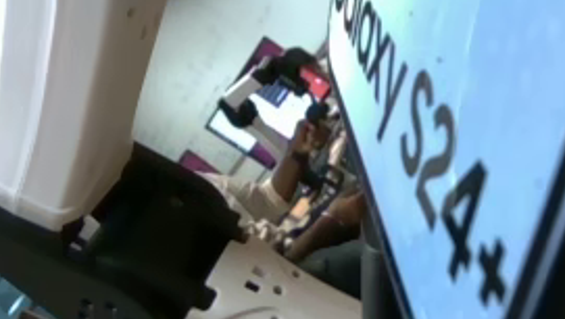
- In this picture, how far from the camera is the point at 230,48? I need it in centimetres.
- Approximately 374.0 cm.
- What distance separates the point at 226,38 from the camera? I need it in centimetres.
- 372.6 cm from the camera.
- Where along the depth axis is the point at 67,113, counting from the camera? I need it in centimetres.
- Around 34.6 cm.
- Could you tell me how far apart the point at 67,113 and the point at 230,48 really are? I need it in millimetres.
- Roughly 3444 mm in a straight line.
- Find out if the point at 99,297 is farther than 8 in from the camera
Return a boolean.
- True
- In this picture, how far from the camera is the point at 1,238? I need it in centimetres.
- About 40.3 cm.
